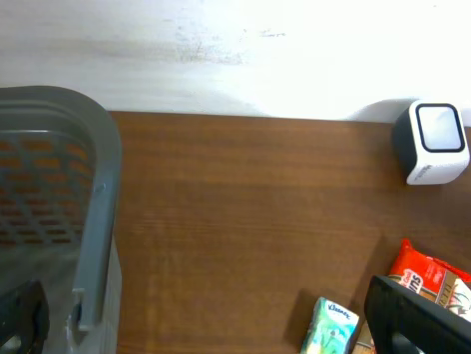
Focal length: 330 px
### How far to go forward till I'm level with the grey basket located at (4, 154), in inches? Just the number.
7.4

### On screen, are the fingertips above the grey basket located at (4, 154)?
no

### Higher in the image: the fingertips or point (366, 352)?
the fingertips

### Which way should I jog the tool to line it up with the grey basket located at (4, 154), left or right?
left

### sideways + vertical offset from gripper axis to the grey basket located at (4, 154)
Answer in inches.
6.9 to the left / 1.1 down

